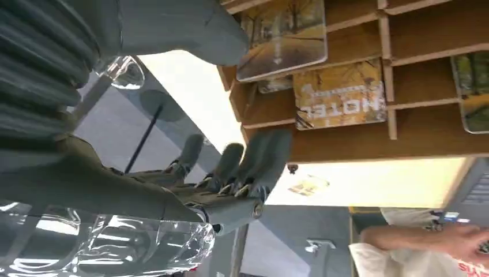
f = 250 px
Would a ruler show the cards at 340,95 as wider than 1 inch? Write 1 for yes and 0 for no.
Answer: 1
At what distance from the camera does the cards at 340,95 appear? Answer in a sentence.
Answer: Measured from the camera, the cards at 340,95 is 15.6 centimeters away.
